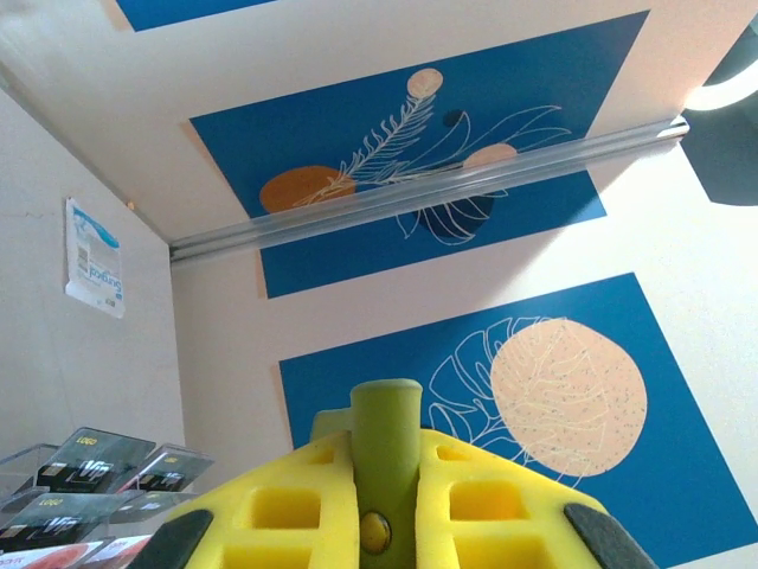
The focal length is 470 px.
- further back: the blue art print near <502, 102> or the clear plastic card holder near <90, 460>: The blue art print
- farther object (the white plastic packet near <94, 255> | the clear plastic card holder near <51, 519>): The white plastic packet
